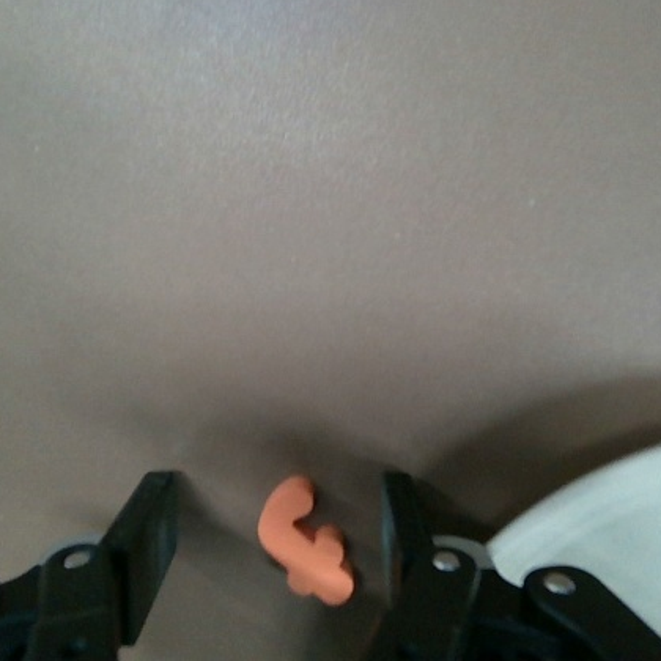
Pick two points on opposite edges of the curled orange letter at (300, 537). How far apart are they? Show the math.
Actual span ≈ 3.1 cm
Endpoints: (273, 491), (340, 603)
Span in the image = √((340 - 273)² + (603 - 491)²) = 131 px
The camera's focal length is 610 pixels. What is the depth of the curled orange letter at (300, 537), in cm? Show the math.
Depth = focal length · actual span / span in the image = 610 · 3.1 / 131 = 14.4 cm
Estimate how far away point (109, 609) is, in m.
0.10
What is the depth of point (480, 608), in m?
0.11
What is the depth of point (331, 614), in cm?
15.5
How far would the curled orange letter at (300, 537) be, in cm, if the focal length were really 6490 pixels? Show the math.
Depth = focal length · actual span / span in the image = 6490 · 3.1 / 131 = 153.6 cm
